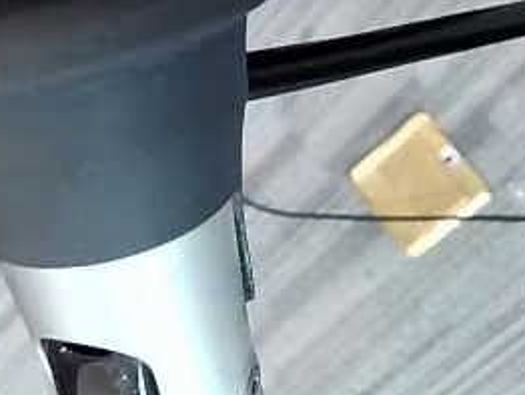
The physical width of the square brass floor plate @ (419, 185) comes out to 4in.
